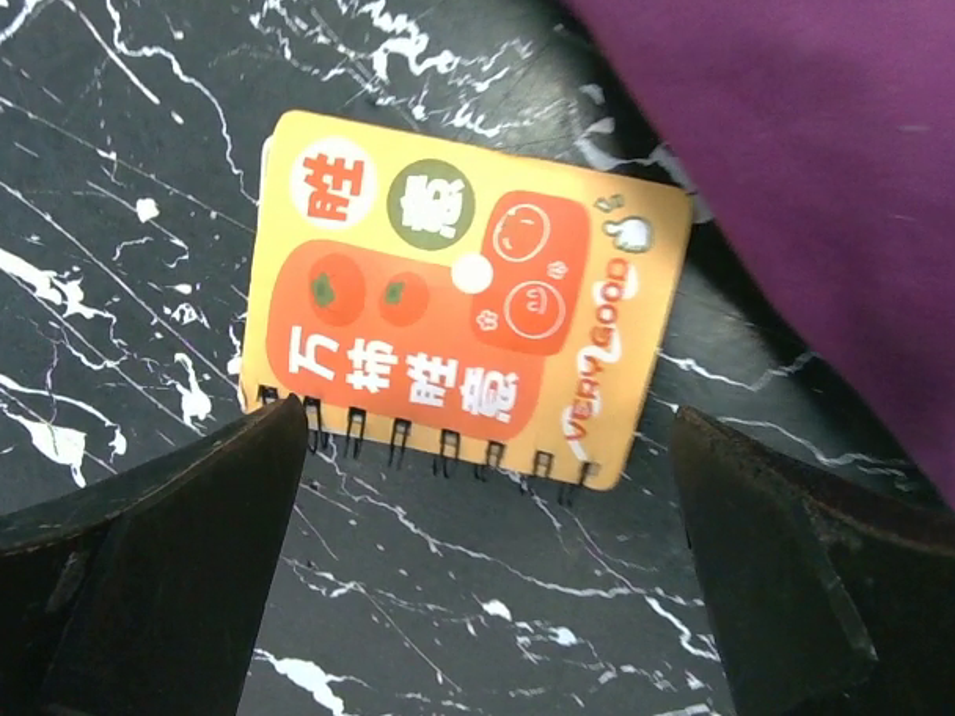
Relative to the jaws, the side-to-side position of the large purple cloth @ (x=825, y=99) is 54 mm to the right.
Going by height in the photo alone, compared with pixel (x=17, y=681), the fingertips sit higher.
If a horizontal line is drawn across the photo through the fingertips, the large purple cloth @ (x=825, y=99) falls above it.
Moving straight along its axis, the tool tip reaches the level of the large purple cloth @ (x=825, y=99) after 10 mm.
